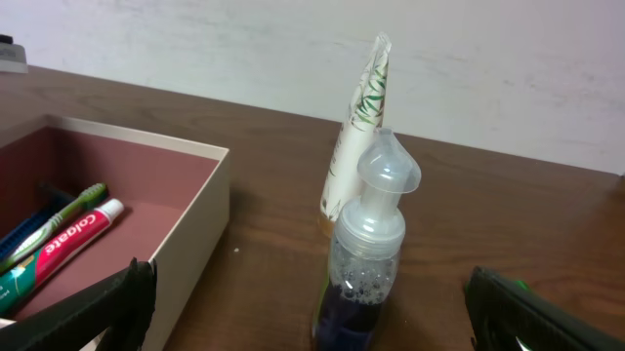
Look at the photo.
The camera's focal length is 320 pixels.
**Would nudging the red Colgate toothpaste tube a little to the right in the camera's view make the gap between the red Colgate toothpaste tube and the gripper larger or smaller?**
smaller

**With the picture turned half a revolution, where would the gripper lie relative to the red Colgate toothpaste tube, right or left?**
left

